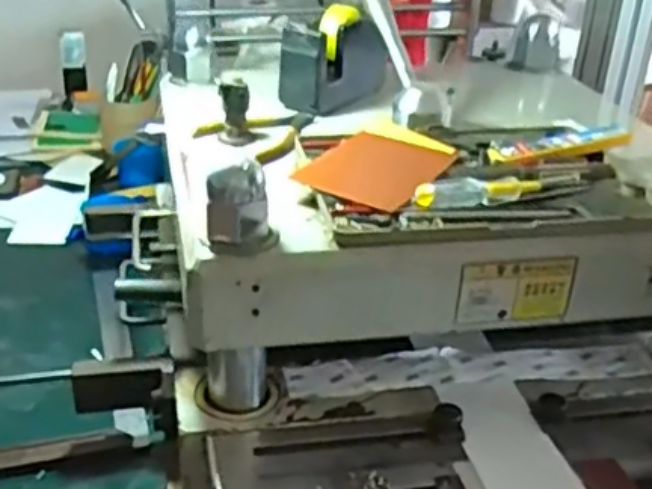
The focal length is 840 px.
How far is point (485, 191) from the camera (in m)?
0.618
